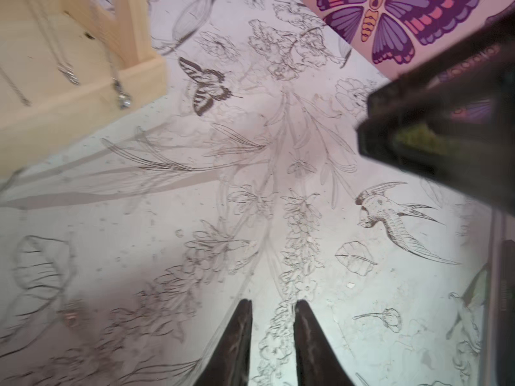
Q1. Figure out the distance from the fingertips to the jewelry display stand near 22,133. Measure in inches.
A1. 8.1 in.

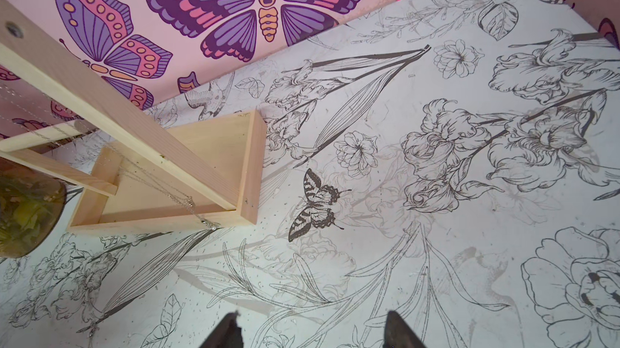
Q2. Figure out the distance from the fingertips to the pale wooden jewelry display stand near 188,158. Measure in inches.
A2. 7.8 in.

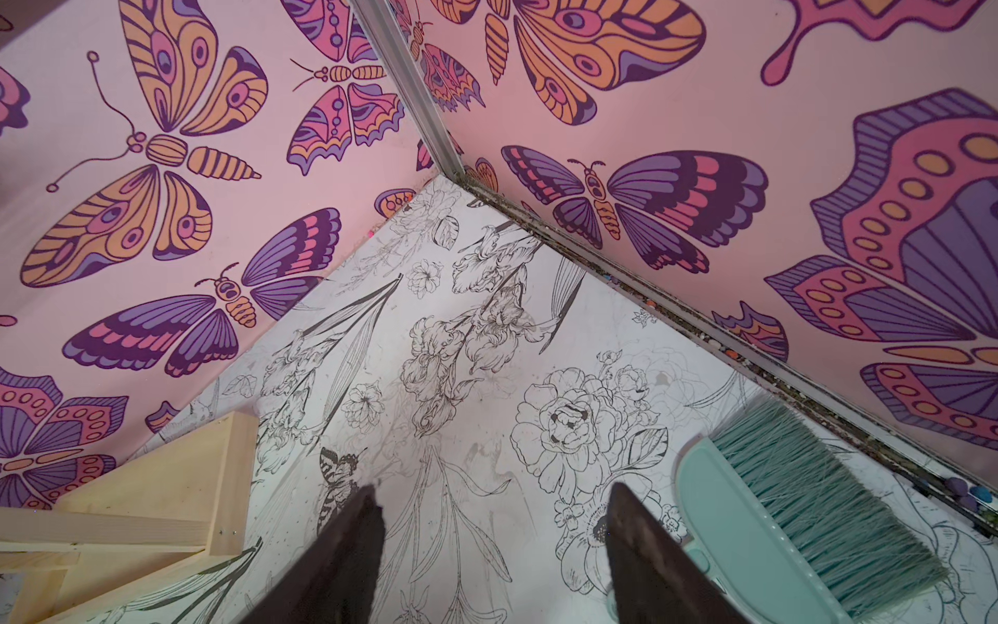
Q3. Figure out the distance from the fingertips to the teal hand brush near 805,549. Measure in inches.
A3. 10.7 in.

